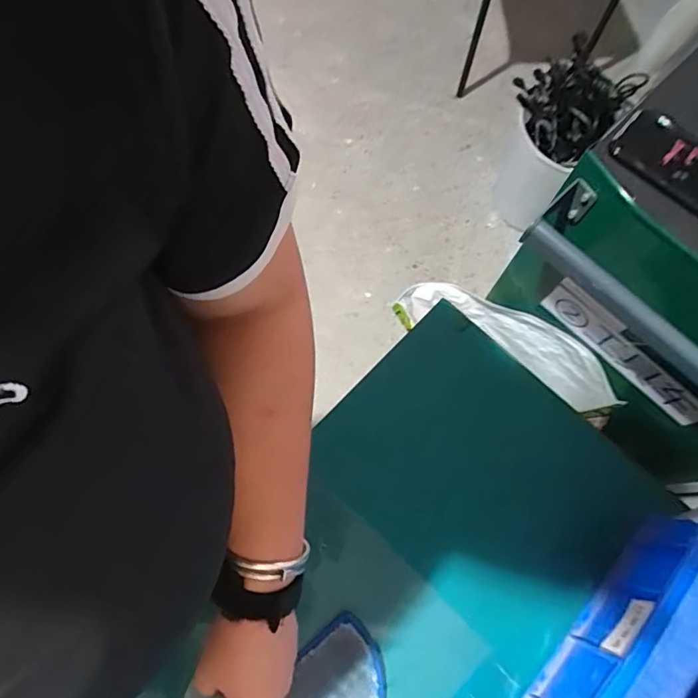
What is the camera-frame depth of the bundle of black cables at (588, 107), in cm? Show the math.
Edge pixels: (644, 73), (556, 164)
Real size across the view: about 29.1 cm
Size in the image = sqrt((644 - 556)^2 + (164 - 73)^2) = 127 px
Focal length: about 530 px
Depth = focal length * real size / size in the image = 530 * 29.1 / 127 = 121.4 cm
